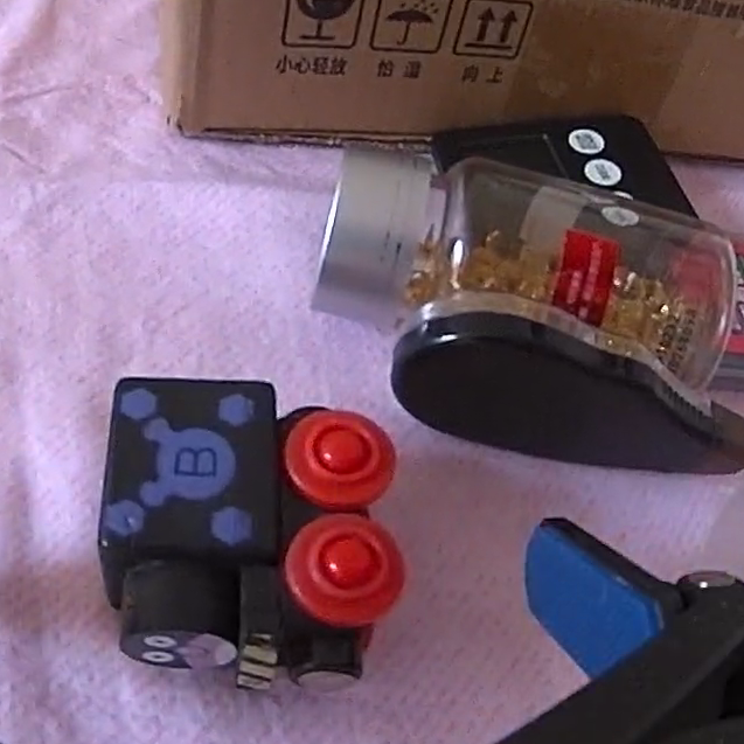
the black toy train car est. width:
48 mm
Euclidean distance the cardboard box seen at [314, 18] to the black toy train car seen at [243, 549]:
140 mm
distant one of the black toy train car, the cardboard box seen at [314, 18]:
the cardboard box
